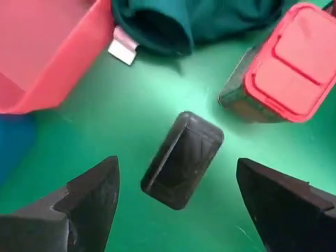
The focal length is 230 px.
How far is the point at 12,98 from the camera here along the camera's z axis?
193mm

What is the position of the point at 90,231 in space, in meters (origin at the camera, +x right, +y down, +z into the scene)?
(-0.025, 0.034, 0.071)

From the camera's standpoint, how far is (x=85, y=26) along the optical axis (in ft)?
0.528

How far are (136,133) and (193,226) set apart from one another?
107 millimetres

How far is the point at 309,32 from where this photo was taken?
5.46 inches

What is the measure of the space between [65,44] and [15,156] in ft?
0.390

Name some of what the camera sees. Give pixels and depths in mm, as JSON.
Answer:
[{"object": "red-lidded container", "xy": [296, 59], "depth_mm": 139}, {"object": "dark rectangular spice container", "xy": [182, 160], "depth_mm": 138}]

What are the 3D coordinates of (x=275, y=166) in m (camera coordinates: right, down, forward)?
(0.103, 0.039, 0.222)

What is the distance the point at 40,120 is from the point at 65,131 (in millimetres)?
28

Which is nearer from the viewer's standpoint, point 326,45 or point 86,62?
point 326,45

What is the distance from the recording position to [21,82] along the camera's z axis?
0.725 feet

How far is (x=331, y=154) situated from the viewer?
0.729 feet

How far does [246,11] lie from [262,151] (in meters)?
0.126

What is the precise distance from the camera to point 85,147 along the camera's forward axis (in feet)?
0.733

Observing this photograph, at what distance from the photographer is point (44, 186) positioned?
224 millimetres

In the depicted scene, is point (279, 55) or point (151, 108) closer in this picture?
point (279, 55)

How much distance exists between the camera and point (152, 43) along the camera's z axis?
0.188 meters

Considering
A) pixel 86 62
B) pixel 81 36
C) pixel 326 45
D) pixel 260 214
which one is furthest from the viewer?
pixel 86 62
